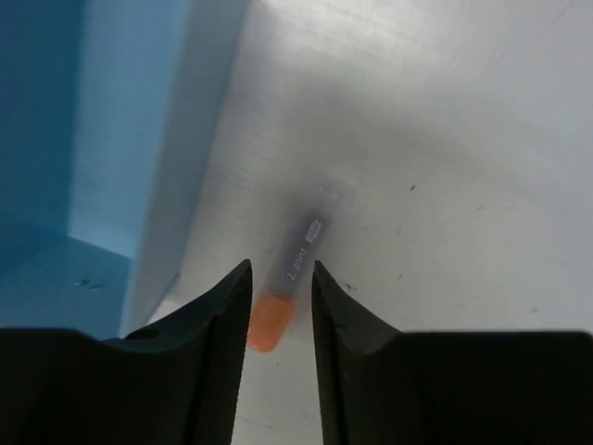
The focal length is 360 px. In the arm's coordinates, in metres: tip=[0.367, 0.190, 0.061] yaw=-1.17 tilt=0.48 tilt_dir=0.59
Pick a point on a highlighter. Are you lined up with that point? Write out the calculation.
Highlighter: pixel (294, 254)
Where the gripper would land: (295, 216)
Error right in the image: about -0.001 m
Error up in the image: about -0.023 m
Image right, in the arm's axes = (cos(yaw), sin(yaw)) = (cos(-1.17), sin(-1.17)) = (0.390, -0.921)
Image up, in the arm's axes = (-sin(yaw), cos(yaw)) = (0.921, 0.390)
Move = error right * image right + error up * image up = -0.001 * (0.390, -0.921) + (-0.023) * (0.921, 0.390) = (-0.022, -0.008) m
Target = tip + move = (0.367, 0.190) + (-0.022, -0.008) = (0.345, 0.182) m
Length of the move = sqrt((-0.022)^2 + (-0.008)^2) = 0.023 m
Lined up (within 0.02 m)? 0.023 >= 0.02, so no
